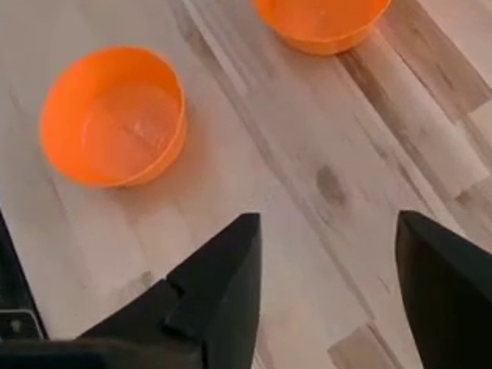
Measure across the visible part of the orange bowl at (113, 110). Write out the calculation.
Real size ≈ 11.7 cm
Edges: (113, 47), (113, 186)
Size in pixels = 186 - 47 = 139 px
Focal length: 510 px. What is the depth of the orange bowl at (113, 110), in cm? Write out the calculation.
Distance = focal length * real size / size in pixels = 510 * 11.7 / 139 = 42.9 cm
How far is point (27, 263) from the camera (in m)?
0.422
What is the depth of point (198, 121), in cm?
44.3
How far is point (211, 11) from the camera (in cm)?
47.9
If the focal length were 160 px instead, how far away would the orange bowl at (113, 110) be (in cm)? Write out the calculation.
Distance = focal length * real size / size in pixels = 160 * 11.7 / 139 = 13.5 cm
